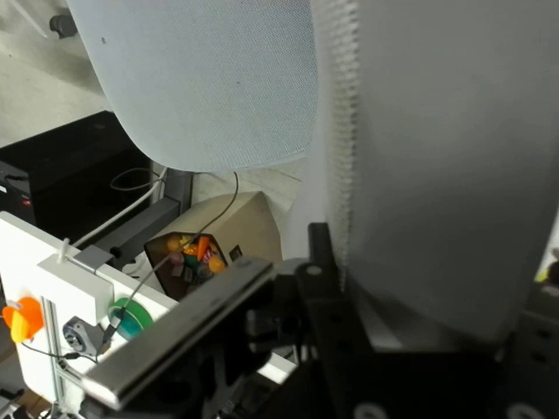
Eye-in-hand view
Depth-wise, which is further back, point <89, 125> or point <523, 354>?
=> point <89, 125>
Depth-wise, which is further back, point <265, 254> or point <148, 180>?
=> point <148, 180>
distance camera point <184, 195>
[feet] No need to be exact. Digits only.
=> 5
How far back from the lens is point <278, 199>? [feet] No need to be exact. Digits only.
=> 4
